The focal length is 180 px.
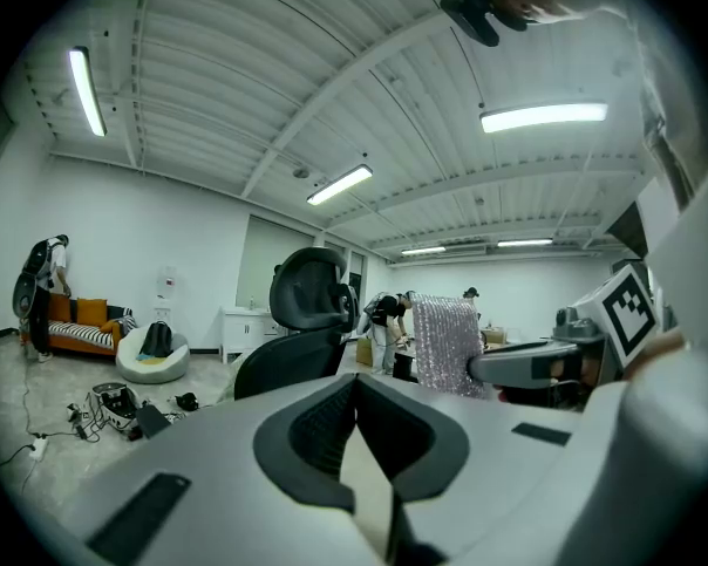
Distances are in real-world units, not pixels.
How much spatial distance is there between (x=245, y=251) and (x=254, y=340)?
160.3 centimetres

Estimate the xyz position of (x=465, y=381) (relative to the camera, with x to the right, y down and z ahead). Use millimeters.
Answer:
(106, 93, 137)

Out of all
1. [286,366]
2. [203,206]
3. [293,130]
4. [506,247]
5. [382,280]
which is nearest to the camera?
[286,366]

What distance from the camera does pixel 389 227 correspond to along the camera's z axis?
4.08 m

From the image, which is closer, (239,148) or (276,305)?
(276,305)

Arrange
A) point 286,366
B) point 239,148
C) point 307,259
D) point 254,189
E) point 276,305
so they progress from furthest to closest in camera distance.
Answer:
point 254,189, point 239,148, point 307,259, point 276,305, point 286,366

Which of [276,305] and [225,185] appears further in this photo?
[225,185]

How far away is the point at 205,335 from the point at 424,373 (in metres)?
3.35

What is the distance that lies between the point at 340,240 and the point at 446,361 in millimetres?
4655

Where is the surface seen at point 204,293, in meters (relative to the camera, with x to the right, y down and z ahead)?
(-2.392, 0.154, 2.335)

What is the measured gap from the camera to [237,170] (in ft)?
7.23

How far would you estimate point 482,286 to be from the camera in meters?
4.16

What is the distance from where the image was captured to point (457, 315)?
0.17 meters

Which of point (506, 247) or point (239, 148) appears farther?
point (506, 247)

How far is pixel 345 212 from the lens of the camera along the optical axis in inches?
143.36

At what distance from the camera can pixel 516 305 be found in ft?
11.56

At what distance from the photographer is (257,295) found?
10.065ft

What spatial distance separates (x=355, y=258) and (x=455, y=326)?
495.5cm

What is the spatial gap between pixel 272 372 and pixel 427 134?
2.37m

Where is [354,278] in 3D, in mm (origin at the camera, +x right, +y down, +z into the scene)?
(16, -133, 4952)

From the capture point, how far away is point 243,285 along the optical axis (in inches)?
113.30

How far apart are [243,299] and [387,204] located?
307.0 cm

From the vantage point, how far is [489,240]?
3.78 metres
